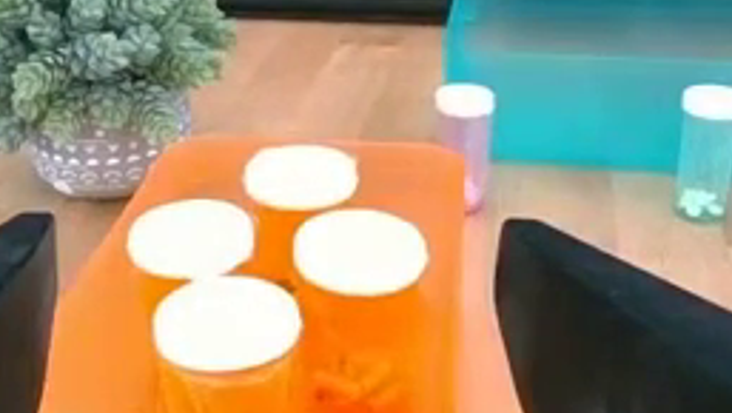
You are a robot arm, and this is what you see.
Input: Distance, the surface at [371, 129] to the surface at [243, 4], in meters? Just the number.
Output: 0.283
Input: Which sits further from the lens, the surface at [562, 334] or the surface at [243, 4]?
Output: surface at [243, 4]
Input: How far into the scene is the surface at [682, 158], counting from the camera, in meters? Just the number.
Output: 0.487
